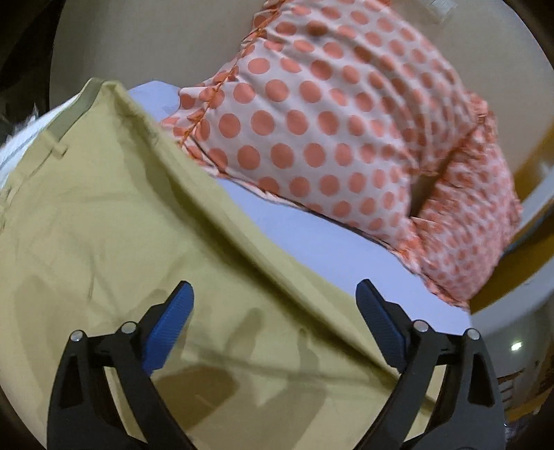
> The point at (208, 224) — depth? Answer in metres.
Around 0.177m.
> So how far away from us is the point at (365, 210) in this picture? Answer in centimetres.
29.0cm or so.
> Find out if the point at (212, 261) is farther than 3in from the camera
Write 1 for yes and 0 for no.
1
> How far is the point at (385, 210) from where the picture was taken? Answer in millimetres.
Somewhere near 298mm.
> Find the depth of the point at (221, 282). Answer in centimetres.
The point at (221, 282) sits about 15.5cm away.
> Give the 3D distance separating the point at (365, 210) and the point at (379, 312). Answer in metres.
Close to 0.234m.
